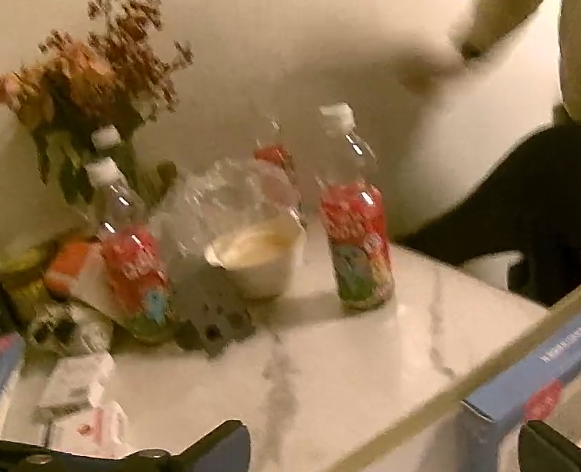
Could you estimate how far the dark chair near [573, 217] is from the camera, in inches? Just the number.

27.5

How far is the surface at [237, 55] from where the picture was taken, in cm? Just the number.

79.2

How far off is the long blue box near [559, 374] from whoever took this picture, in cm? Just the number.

23.3

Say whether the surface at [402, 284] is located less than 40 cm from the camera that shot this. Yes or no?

No

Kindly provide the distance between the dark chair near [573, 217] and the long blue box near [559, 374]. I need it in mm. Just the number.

557

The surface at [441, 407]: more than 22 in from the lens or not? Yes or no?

No

